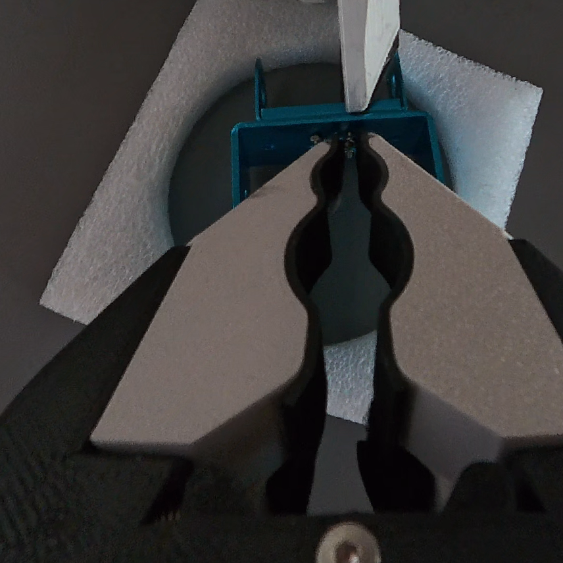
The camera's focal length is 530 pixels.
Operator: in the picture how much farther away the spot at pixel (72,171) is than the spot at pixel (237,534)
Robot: 111 millimetres
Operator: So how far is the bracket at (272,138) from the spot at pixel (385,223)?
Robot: 59 millimetres
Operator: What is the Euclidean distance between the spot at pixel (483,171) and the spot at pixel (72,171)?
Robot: 128 millimetres
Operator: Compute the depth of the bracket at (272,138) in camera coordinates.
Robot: 146 millimetres
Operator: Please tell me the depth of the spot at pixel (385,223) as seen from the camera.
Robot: 101 millimetres
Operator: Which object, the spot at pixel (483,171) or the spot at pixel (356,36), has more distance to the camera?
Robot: the spot at pixel (483,171)
